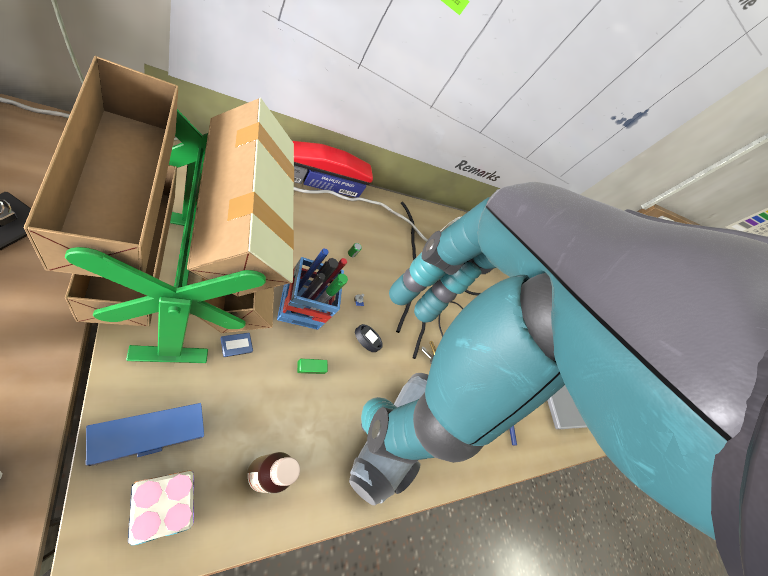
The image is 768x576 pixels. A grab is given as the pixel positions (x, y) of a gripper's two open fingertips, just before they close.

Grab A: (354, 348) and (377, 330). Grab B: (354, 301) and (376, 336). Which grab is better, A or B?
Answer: A

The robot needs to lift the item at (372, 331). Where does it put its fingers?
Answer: [[353, 322], [378, 356]]

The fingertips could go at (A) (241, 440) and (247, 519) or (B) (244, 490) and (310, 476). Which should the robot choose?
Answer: B

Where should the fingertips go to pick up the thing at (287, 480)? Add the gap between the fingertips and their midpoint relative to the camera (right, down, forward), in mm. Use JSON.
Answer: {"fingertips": [[270, 508], [274, 438]], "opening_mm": 69, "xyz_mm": [-125, 205, 391]}

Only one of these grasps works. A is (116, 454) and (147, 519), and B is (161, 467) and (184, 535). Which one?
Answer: B

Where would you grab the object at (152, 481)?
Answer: [[117, 515], [202, 494]]

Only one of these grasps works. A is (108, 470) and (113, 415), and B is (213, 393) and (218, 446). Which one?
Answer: A

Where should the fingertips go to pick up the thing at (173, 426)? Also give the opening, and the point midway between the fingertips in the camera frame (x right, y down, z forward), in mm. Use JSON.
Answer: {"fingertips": [[147, 406], [150, 464]], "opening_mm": 65, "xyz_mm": [-276, 173, 412]}

